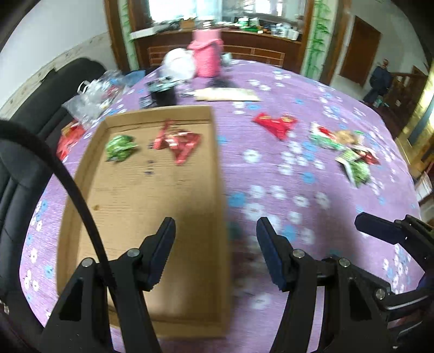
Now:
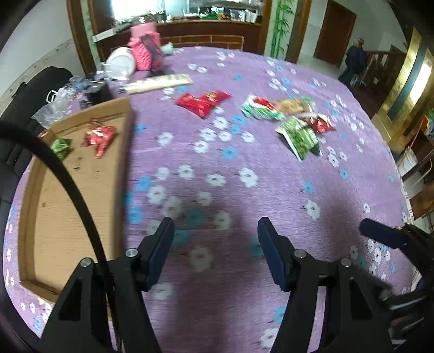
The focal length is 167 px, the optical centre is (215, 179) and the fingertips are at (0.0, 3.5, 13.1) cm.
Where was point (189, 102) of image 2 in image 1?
[269, 123]
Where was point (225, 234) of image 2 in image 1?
[310, 248]
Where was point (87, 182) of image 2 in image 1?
[167, 190]
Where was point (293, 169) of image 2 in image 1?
[352, 196]
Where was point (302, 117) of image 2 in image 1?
[354, 149]
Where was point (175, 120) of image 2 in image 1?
[257, 139]
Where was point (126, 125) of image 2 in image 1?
[212, 134]
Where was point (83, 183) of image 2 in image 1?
[162, 191]
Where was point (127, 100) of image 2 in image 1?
[210, 108]
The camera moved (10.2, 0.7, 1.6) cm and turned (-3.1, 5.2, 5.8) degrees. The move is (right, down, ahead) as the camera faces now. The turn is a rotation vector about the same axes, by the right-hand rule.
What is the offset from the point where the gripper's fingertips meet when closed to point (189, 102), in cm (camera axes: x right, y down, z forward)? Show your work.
Same point in image 1: (269, 123)
Lens distortion: too large to triangulate
Depth by eye: about 25.8 cm
Right of the camera: about -4.2 cm
Down from the camera: about -12.8 cm
Offset = (right, down, depth) - fingertips = (-4.2, -12.8, 25.8) - (0.0, 3.5, 13.1) = (-4.2, -16.3, 12.7) cm
Between the fingers? no
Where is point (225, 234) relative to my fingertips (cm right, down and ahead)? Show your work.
Same point in image 1: (310, 248)
Lens distortion: too large to triangulate
Depth by eye: about 17.2 cm
Right of the camera: about 1.1 cm
Down from the camera: about 5.9 cm
Offset = (right, down, depth) - fingertips = (1.1, 5.9, 17.2) - (0.0, 3.5, 13.1) = (1.1, 2.4, 4.1) cm
Between the fingers? no
